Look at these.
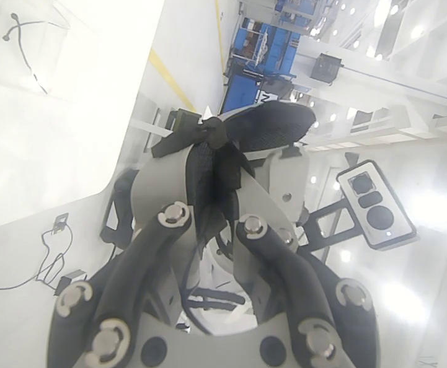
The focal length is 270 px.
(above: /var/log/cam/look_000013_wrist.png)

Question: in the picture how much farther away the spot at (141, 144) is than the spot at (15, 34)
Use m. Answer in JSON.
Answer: {"answer_m": 2.40}

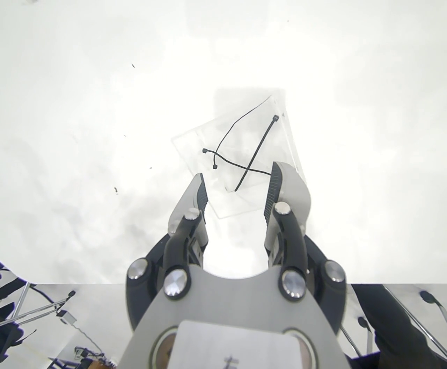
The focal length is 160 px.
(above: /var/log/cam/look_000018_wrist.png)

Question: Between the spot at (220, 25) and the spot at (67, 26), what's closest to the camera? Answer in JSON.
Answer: {"answer": "spot at (220, 25)"}

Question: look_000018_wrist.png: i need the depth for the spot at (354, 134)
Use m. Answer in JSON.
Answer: {"answer_m": 0.15}

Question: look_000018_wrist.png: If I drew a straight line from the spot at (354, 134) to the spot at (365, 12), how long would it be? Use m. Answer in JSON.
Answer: {"answer_m": 0.09}

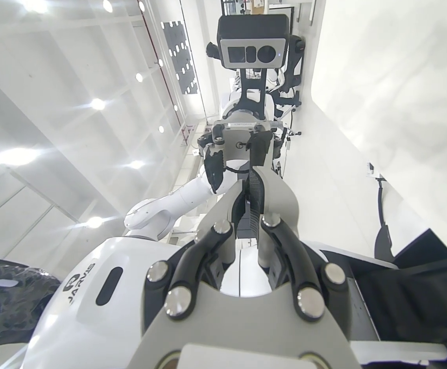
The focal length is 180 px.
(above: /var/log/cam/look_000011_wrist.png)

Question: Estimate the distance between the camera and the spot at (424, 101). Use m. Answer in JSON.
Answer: {"answer_m": 0.18}

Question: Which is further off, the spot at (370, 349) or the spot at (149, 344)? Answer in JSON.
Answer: {"answer": "spot at (370, 349)"}

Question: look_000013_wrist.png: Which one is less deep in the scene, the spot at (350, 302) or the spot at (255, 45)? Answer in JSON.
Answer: {"answer": "spot at (350, 302)"}

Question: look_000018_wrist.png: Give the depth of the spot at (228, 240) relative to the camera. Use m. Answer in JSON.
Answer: {"answer_m": 0.23}

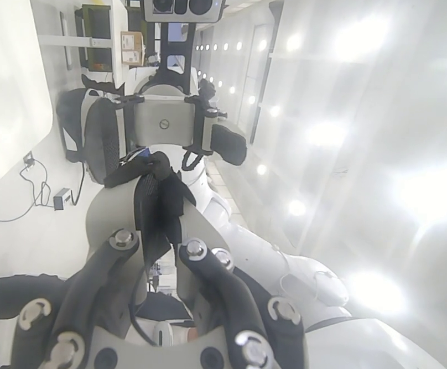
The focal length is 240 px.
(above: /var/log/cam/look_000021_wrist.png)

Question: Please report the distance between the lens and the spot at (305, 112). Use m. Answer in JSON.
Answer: {"answer_m": 5.26}

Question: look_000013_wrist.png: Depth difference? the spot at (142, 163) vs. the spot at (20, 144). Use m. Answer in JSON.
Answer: {"answer_m": 2.53}

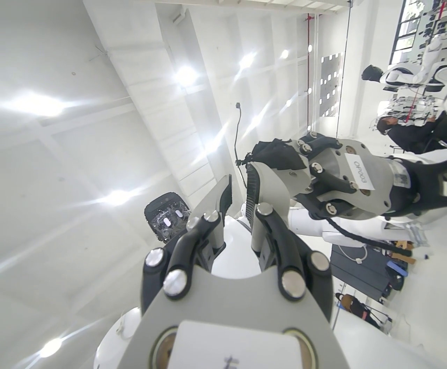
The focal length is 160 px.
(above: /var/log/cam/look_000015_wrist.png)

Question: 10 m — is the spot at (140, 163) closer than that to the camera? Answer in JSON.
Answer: {"answer": true}

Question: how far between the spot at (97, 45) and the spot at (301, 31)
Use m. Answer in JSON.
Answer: {"answer_m": 7.10}

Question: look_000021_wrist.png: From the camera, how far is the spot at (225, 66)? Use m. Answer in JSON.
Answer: {"answer_m": 6.91}

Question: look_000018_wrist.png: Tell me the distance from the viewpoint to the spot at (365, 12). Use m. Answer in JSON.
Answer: {"answer_m": 0.11}

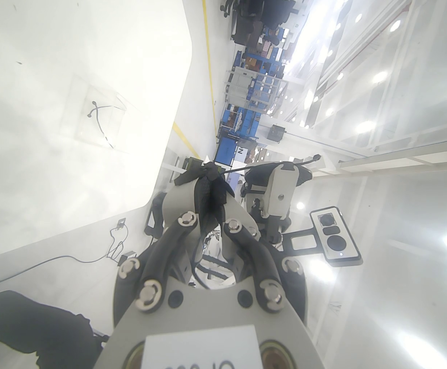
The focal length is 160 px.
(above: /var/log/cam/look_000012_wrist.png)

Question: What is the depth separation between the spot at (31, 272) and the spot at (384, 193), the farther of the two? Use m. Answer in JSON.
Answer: {"answer_m": 2.89}

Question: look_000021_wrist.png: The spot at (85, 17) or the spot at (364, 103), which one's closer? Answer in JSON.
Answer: {"answer": "spot at (85, 17)"}

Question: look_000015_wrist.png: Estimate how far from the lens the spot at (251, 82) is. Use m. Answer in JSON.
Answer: {"answer_m": 5.69}

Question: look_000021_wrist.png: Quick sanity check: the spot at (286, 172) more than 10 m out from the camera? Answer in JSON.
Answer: {"answer": false}

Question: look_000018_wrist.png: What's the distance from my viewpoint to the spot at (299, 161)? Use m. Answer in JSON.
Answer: {"answer_m": 0.17}

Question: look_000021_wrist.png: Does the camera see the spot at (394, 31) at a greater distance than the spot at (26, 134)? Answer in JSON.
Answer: {"answer": true}

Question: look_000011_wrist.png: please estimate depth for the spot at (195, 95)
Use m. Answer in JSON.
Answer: {"answer_m": 7.19}

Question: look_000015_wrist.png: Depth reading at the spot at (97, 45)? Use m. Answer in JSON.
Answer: {"answer_m": 3.89}

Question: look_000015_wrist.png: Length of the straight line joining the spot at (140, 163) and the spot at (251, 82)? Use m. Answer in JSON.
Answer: {"answer_m": 4.72}

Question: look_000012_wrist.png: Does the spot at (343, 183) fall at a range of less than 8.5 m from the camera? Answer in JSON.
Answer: {"answer": true}

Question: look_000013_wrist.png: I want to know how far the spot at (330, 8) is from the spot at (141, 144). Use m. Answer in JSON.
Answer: {"answer_m": 5.20}

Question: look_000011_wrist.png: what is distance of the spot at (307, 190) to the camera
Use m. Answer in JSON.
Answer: {"answer_m": 2.61}

